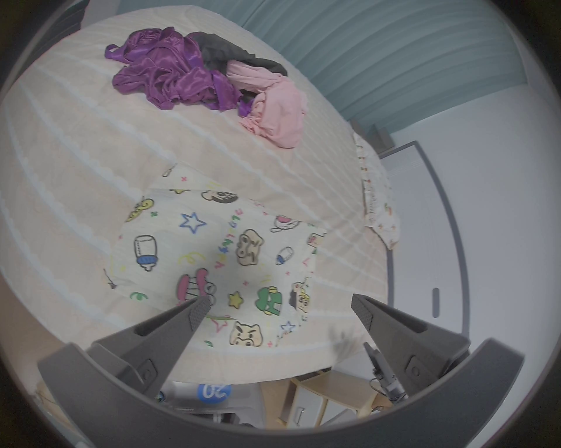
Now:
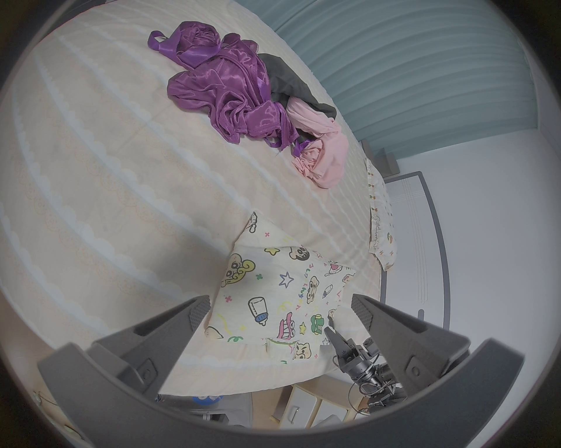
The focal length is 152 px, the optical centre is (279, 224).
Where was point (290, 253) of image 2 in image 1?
[203, 193]
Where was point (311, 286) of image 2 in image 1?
[245, 241]
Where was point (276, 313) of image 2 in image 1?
[175, 263]
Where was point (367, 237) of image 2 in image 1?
[360, 209]
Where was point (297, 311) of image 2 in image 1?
[217, 270]
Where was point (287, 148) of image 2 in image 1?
[233, 110]
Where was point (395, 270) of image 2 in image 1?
[401, 247]
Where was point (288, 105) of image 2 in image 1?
[227, 70]
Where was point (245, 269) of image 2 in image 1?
[143, 207]
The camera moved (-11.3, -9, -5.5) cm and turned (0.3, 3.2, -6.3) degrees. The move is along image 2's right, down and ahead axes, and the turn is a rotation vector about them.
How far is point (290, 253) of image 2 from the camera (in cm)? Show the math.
In image 1: (203, 193)
Lens distortion: too large to triangulate
Depth by eye ≈ 22.3 cm
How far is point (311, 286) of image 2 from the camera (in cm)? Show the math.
In image 1: (245, 241)
Lens distortion: small
Without the rotation = (245, 241) rotated by (-0.3, -3.2, 6.3) degrees = (234, 238)
Parallax in x = 234 − 311 = -77 px
Pixels from centre = 234 − 279 = -45 px
Depth = (focal length × move right − pixels from centre × move ahead) ÷ parallax = (152 × (-11.3) − (-45) × (-5.5)) ÷ (-77) = (-1717.6 − 247.5) ÷ (-77) = -1965.1 ÷ (-77) = 25.5 cm
